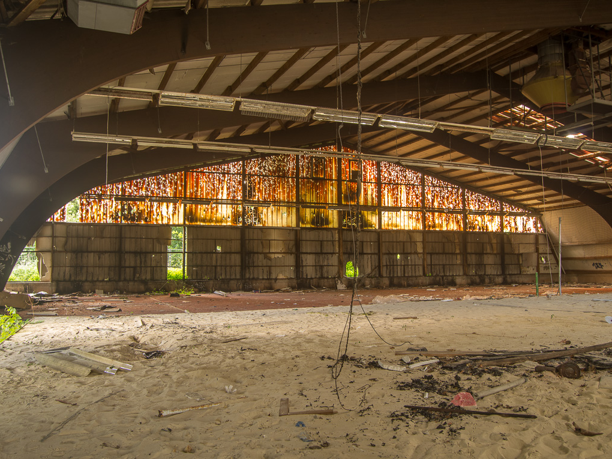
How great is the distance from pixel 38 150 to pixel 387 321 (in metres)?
9.34

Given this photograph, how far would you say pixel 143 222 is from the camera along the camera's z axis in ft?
60.8

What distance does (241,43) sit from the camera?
692 cm

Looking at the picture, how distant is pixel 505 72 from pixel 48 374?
1525cm

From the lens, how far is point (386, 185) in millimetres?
22217

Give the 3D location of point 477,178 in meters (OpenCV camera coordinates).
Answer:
(9.90, -2.95, 23.32)

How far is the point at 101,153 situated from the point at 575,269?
1060 inches

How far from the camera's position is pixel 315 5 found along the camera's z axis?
7.18m

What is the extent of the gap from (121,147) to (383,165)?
13895 millimetres

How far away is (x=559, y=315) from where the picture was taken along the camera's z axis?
9.56 metres

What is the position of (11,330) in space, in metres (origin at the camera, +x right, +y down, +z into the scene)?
(-5.78, 1.99, 7.97)

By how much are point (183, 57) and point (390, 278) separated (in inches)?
713

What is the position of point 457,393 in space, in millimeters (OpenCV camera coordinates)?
(1613, 1749, 4295)

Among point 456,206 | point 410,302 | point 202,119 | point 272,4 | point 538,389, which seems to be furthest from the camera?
point 456,206

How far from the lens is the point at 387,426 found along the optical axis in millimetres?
3616

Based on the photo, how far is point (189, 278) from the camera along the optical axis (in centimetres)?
1912

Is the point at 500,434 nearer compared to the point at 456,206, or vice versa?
the point at 500,434

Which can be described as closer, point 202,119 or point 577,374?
point 577,374

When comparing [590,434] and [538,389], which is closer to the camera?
[590,434]

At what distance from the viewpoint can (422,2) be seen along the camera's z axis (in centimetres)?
772

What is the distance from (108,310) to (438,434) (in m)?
11.1

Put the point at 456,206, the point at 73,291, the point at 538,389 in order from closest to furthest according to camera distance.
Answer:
the point at 538,389 → the point at 73,291 → the point at 456,206

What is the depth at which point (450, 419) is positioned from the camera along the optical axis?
373cm
